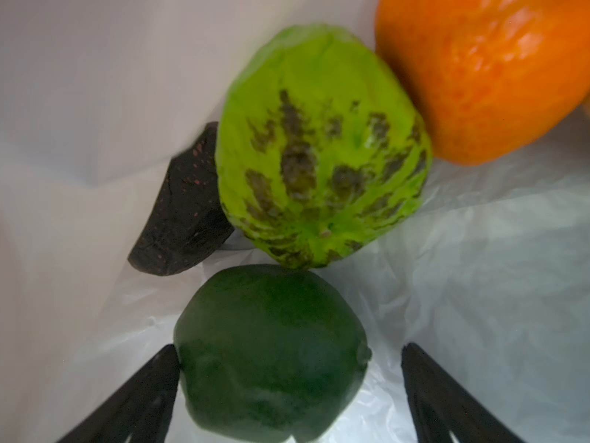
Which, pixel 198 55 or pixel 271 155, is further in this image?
pixel 198 55

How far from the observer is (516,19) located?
48 mm

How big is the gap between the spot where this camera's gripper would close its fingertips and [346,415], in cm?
5.5

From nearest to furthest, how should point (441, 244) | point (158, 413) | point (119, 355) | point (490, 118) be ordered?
point (490, 118), point (158, 413), point (441, 244), point (119, 355)

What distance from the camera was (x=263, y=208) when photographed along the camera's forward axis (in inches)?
2.66

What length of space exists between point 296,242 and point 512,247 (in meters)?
0.083

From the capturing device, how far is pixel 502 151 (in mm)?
68

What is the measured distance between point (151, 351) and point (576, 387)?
0.776 ft

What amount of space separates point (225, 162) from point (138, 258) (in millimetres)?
91

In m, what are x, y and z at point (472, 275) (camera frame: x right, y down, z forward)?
(0.071, 0.020, 0.100)

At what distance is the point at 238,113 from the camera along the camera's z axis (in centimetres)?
6.4

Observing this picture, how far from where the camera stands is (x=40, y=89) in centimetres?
21.6

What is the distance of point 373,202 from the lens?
0.220 ft

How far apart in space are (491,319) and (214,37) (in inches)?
8.10

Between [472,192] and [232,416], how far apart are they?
116mm

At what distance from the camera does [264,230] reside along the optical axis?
7.4cm

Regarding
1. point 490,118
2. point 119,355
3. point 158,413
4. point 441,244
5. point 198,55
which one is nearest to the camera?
point 490,118

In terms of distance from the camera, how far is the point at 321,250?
8.0 centimetres

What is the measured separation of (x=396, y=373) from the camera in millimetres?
113

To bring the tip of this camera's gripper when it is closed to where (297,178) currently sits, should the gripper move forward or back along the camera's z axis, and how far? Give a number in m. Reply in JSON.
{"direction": "back", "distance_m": 0.036}

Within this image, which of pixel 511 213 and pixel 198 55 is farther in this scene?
pixel 198 55

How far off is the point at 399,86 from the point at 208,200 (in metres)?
0.089

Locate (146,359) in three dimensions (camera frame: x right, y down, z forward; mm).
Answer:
(-117, 101, 194)

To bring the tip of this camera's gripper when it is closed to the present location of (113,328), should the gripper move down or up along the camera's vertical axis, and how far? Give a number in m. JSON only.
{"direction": "down", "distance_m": 0.037}

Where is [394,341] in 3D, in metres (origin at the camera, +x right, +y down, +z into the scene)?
(0.045, 0.050, 0.114)

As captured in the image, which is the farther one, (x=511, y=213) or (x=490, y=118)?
(x=511, y=213)

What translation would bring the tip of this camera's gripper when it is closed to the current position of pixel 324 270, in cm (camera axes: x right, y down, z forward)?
(1.6, -2.6, 3.1)
